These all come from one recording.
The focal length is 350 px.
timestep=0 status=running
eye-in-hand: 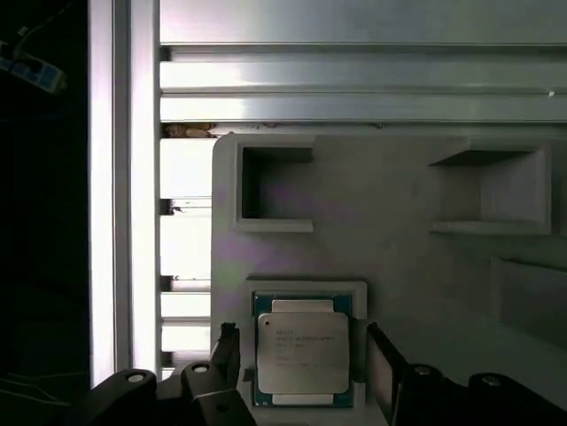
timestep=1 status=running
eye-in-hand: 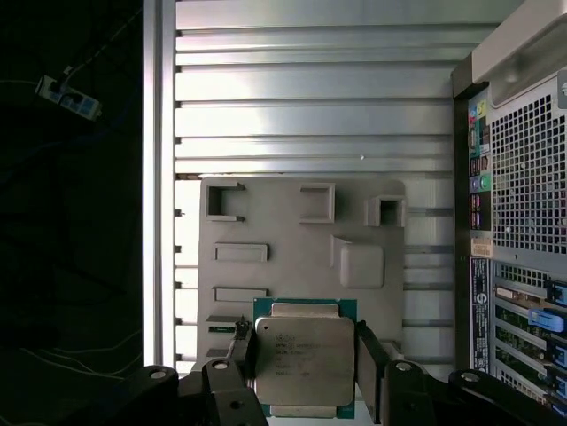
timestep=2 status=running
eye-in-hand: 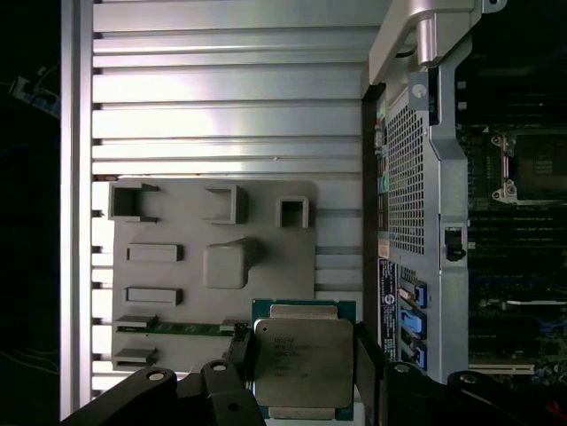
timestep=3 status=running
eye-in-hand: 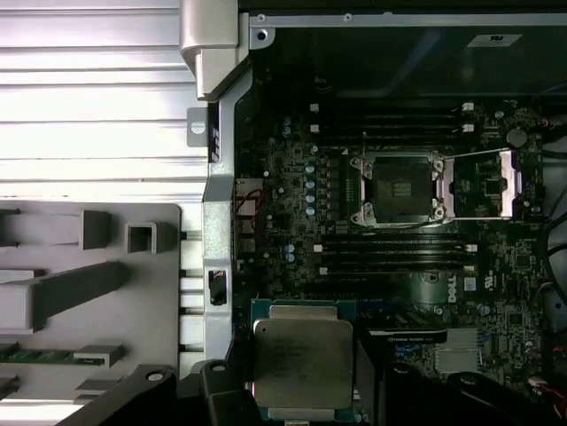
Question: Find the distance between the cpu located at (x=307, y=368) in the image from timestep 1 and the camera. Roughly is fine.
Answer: Approximately 15 cm

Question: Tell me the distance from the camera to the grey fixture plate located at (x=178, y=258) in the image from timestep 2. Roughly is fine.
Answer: Approximately 37 cm

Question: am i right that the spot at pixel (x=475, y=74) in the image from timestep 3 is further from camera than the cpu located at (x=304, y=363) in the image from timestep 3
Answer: Yes

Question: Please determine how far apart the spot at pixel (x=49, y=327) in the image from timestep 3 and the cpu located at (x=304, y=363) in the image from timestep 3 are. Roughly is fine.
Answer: Approximately 34 cm

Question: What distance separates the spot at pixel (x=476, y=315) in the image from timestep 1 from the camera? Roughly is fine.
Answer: Approximately 35 cm

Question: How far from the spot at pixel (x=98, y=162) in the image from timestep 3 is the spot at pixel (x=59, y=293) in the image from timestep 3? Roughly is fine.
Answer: Approximately 16 cm

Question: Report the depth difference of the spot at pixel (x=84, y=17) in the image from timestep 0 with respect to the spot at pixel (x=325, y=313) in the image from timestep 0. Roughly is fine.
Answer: Approximately 82 cm

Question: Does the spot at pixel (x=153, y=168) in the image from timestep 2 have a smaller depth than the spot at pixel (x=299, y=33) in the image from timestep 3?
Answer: No

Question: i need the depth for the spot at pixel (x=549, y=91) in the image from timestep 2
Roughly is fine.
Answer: Approximately 35 cm

